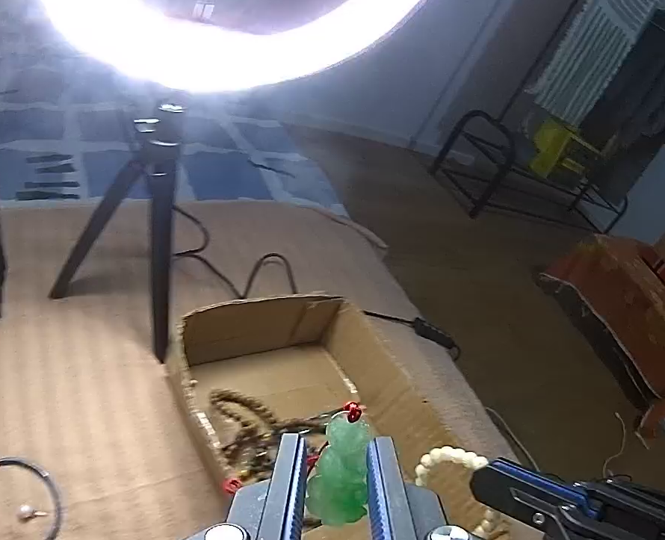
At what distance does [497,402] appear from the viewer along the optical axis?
40.44 inches

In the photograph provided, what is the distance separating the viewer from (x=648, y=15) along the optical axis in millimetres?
1531

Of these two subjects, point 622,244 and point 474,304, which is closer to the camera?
point 474,304

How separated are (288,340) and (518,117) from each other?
213.6 cm

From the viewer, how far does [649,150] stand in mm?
1963

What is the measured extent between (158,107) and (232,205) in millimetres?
287

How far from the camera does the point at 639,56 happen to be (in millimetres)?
1679

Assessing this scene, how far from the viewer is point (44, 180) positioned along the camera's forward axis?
19.19 inches

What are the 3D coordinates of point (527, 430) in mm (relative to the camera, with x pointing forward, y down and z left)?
(992, 376, -475)

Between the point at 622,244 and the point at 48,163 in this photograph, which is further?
the point at 622,244

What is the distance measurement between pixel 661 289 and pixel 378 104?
140.9cm

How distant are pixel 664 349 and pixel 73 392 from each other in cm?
162.0

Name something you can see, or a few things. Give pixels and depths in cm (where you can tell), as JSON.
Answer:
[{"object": "open cardboard box", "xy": [257, 325], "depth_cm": 38.1}, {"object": "green jade pendant", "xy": [341, 485], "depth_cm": 10.9}, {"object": "black tripod", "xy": [160, 213], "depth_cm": 32.5}, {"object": "black bangle", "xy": [14, 508]}]

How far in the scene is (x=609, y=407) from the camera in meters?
1.235

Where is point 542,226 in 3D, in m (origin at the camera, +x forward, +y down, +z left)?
(2.238, -0.252, -1.097)

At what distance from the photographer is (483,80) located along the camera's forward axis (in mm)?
2054

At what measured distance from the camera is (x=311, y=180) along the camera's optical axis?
748 mm

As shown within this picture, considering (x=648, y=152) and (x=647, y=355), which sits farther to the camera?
(x=648, y=152)
